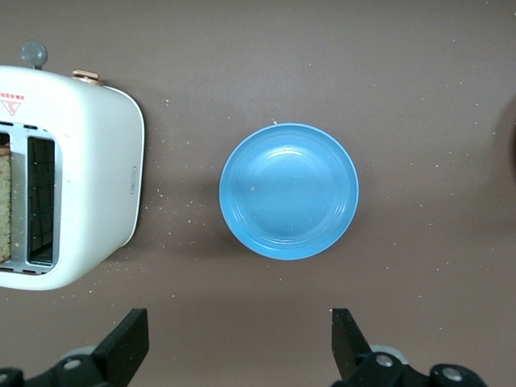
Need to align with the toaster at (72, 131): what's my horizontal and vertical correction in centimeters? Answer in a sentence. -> Move the gripper 16.4 centimeters to the left and 11.2 centimeters up.
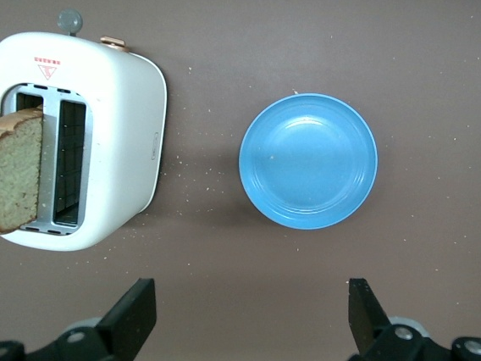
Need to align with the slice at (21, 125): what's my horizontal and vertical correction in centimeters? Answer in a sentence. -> Move the gripper 21.6 centimeters to the left and 8.3 centimeters up.
